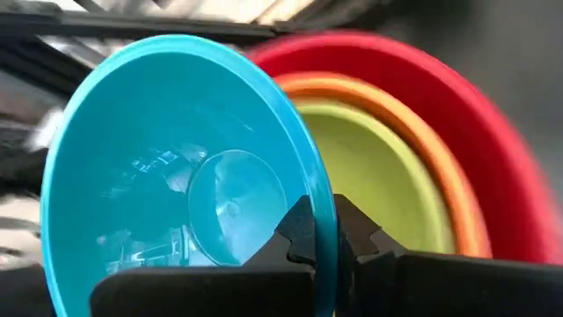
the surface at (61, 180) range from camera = 141 mm
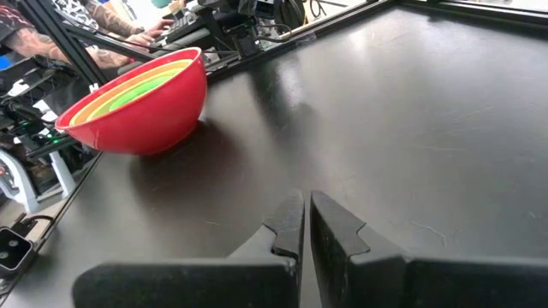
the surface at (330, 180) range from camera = 256 mm
